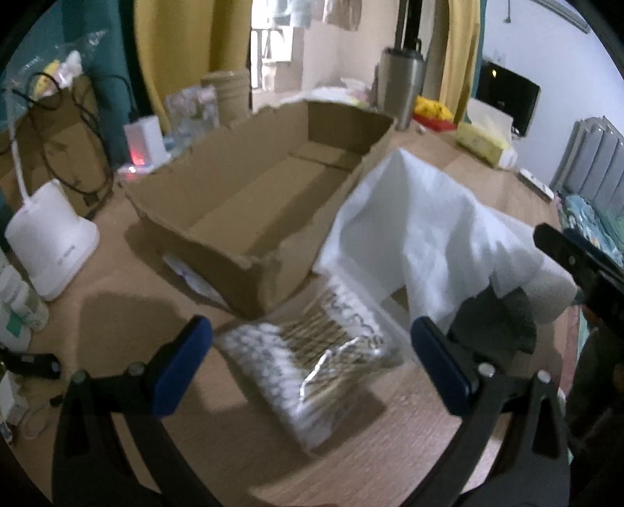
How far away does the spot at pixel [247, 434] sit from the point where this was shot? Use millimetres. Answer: About 94 millimetres.
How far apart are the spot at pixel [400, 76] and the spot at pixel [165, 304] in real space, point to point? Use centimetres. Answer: It comes to 46.6 centimetres.
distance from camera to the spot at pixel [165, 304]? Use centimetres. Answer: Its depth is about 14.2 centimetres.
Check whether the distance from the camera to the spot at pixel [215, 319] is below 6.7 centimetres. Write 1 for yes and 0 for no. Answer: 0
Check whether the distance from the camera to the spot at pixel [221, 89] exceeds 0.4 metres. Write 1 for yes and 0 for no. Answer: 0
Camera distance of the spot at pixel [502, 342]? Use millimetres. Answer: 114 millimetres from the camera.
